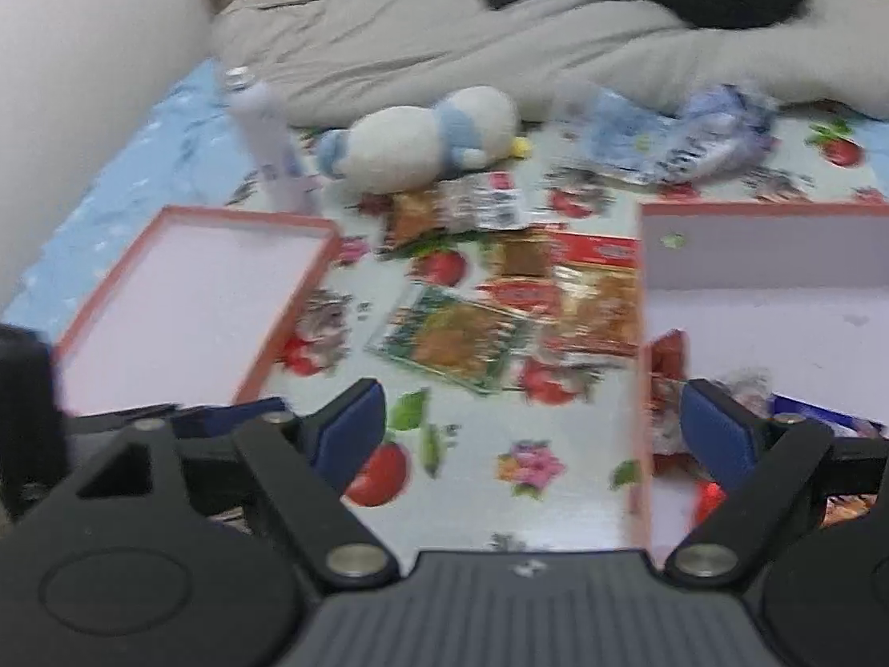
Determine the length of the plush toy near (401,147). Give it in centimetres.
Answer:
Approximately 26.9 centimetres.
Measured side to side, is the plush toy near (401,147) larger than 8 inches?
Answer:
no
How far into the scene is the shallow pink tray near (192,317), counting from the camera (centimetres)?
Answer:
The camera is 63.9 centimetres from the shallow pink tray near (192,317).
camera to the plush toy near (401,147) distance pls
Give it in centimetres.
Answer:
Somewhere near 69.7 centimetres.
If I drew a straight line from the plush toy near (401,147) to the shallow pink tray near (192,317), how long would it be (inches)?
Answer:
~13.2 inches
